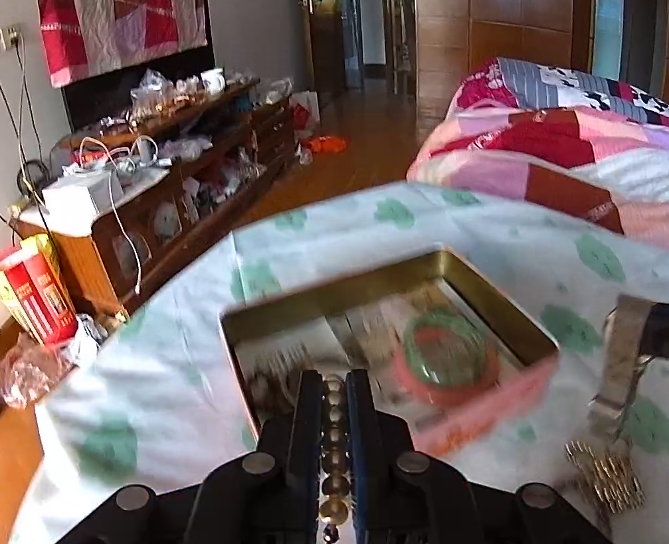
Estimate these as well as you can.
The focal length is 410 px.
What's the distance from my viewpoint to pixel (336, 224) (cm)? 45 cm
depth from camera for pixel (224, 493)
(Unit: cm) 7 cm
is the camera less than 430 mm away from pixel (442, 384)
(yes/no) yes
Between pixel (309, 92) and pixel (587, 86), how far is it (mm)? 2056 mm
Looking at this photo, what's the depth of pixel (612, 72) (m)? 2.73 m
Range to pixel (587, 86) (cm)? 126 cm
